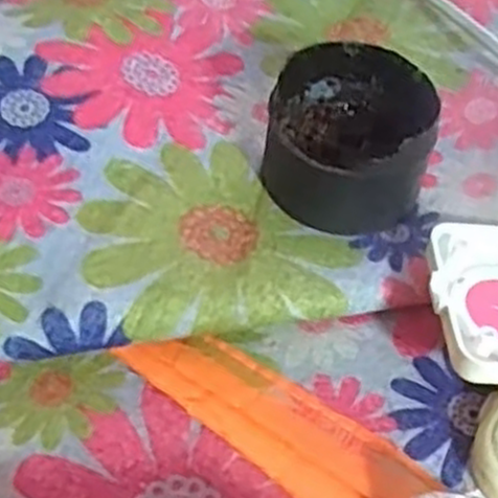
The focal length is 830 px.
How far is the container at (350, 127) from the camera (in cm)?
29.2
